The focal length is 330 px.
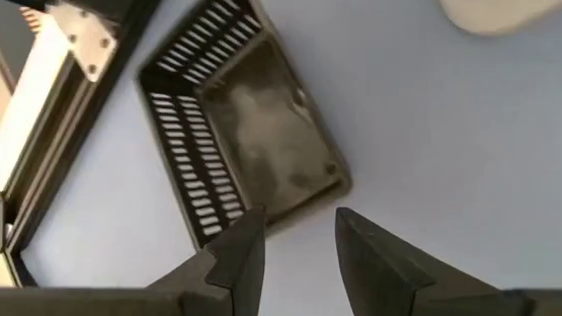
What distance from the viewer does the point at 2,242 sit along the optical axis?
432mm

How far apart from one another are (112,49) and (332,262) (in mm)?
281

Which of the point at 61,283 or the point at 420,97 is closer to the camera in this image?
the point at 420,97

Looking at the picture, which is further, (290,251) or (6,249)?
(6,249)

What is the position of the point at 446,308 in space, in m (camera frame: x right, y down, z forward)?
(0.025, 0.023, 0.049)

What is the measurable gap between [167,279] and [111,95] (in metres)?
0.33

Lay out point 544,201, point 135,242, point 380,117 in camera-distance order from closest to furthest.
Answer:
point 544,201 → point 380,117 → point 135,242

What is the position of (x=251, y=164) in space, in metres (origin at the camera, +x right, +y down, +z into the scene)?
(-0.022, 0.005, 0.247)

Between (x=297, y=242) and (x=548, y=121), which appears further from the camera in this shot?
(x=297, y=242)

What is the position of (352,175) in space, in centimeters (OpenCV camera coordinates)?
(4.6, 1.2, 21.1)

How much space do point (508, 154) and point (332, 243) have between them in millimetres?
112

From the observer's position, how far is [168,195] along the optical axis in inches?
11.49

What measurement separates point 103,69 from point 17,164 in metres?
0.21

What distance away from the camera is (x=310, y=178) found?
0.22 m

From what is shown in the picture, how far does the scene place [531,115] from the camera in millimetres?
168

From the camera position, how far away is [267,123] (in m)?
0.24

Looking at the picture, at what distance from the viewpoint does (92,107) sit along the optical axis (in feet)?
1.13

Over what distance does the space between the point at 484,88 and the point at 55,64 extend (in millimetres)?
455

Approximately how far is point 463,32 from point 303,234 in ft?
0.51

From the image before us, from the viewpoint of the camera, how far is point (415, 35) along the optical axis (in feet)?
0.65

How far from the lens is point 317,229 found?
0.22 metres

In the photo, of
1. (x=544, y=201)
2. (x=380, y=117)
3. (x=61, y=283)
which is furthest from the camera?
(x=61, y=283)

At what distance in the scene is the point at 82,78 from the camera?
348 mm
